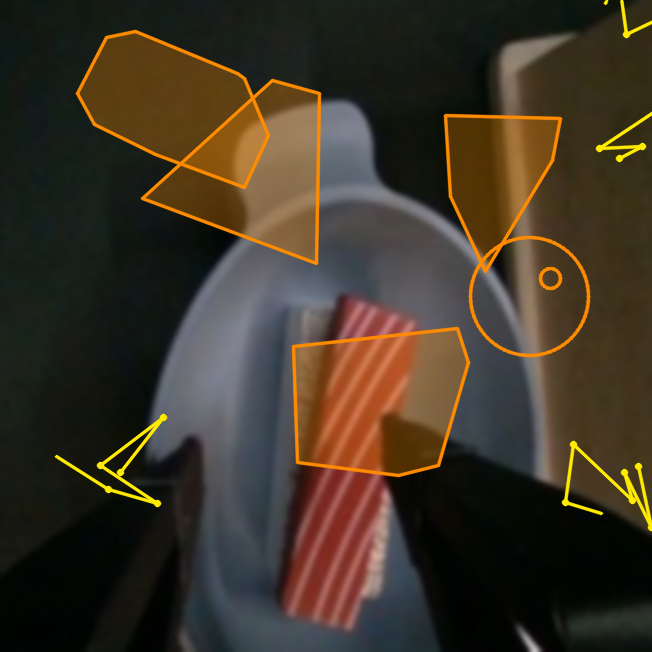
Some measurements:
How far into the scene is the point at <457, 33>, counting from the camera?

Somewhere near 23.2cm.

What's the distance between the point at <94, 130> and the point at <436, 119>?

Just about 13.2cm.

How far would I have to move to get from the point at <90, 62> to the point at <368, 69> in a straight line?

Around 10.4cm, point to point.

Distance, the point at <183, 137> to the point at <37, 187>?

Somewhere around 5.4cm.

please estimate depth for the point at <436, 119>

23.0cm from the camera.

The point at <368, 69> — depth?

22.3cm, roughly.

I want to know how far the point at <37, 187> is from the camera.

About 19.3cm from the camera.

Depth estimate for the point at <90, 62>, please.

That's 19.7cm.

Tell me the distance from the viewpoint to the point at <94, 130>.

Roughly 19.7cm.

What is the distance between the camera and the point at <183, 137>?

20.5cm, roughly.

